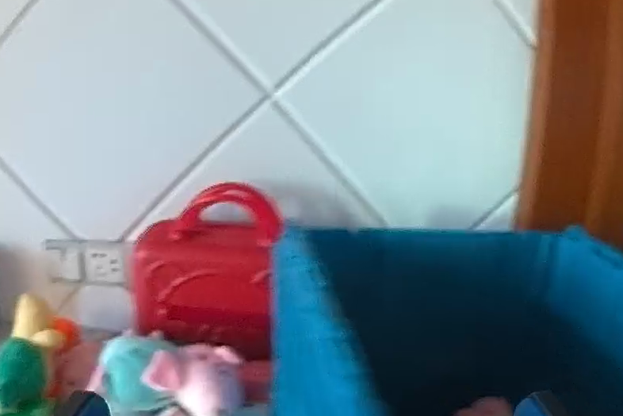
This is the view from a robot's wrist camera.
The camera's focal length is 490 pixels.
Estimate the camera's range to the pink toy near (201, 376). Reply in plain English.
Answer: Looking through the camera, the pink toy near (201, 376) is about 54.0 centimeters away.
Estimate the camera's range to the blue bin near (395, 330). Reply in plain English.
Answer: Looking through the camera, the blue bin near (395, 330) is about 59.8 centimeters away.
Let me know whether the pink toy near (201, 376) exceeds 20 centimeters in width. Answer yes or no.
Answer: no
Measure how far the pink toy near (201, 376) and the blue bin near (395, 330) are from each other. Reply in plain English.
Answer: The real-world distance between the pink toy near (201, 376) and the blue bin near (395, 330) is approximately 24.2 centimeters.
